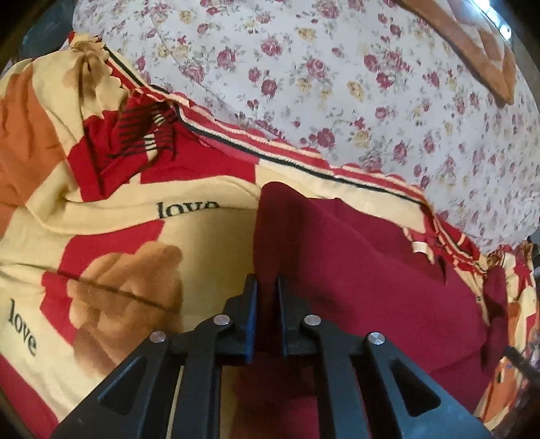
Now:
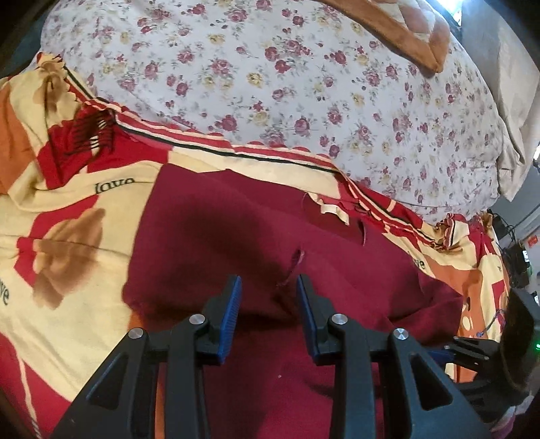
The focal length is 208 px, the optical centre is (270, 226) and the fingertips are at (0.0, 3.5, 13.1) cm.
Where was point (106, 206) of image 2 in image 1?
[180, 241]
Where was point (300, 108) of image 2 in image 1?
[400, 132]
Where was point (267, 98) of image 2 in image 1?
[370, 115]
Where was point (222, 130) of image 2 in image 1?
[317, 145]
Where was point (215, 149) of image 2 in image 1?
[311, 168]
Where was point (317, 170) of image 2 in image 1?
[406, 201]
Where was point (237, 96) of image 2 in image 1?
[337, 107]
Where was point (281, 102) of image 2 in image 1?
[384, 123]
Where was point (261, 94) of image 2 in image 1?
[362, 109]
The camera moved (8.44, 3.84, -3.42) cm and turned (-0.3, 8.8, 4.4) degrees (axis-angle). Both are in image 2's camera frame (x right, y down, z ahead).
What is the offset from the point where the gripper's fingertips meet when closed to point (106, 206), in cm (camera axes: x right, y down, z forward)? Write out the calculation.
Same point in image 1: (180, 241)
Lens distortion: too large to triangulate
Depth ≈ 16.6 cm
Right of the camera ≈ -17.0 cm
Down from the camera ≈ -2.1 cm
From the fingertips = (right, down, depth) − fingertips = (-17.0, -2.1, 16.6) − (0.0, 3.5, 13.1) = (-17.0, -5.6, 3.5) cm
Between the fingers? no
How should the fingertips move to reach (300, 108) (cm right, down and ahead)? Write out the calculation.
Same point in image 1: (400, 132)
Lens distortion: too large to triangulate
Depth ≈ 27.7 cm
Right of the camera ≈ 4.6 cm
Down from the camera ≈ -18.0 cm
From the fingertips = (right, down, depth) − fingertips = (4.6, -18.0, 27.7) − (0.0, 3.5, 13.1) = (4.6, -21.5, 14.6) cm
Between the fingers? no
